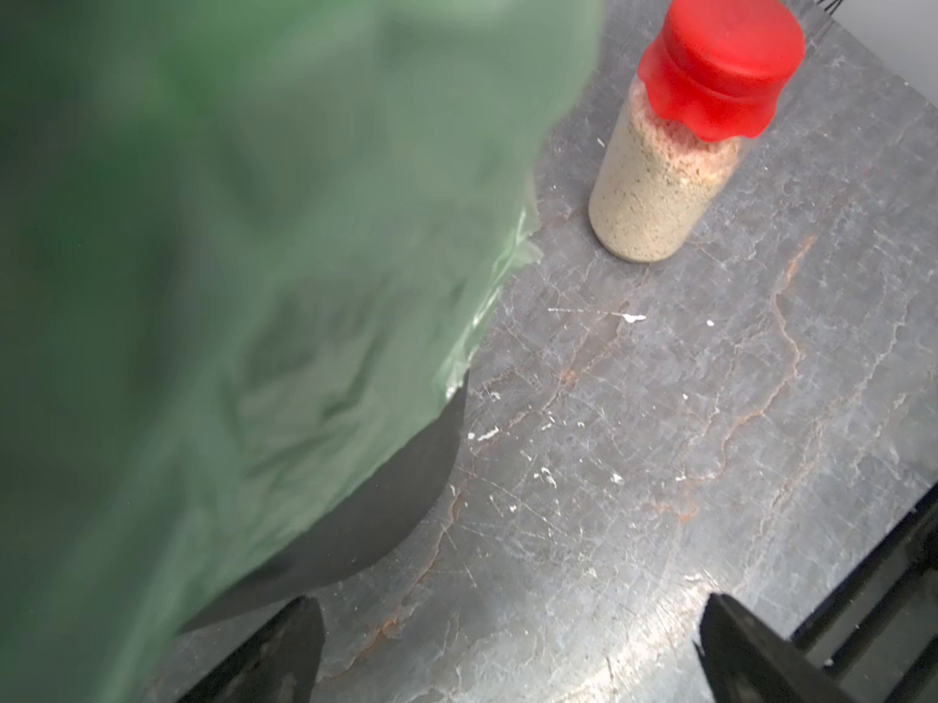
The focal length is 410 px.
Query: Report the horizontal and vertical correction that brings the gripper in line with the lid at [721, 70]. Answer in mm.
Result: right 93 mm, then up 118 mm
Query: Report the horizontal and vertical correction that brings the gripper in line with the jar at [664, 186]. Answer in mm.
Result: right 87 mm, then up 72 mm
Query: how far is the lid at [721, 70] in front of gripper along the direction its pointing
Answer in mm.
Result: 155 mm
Query: How far forward until the jaws are level with the jar at [664, 186], in mm?
Result: 188 mm
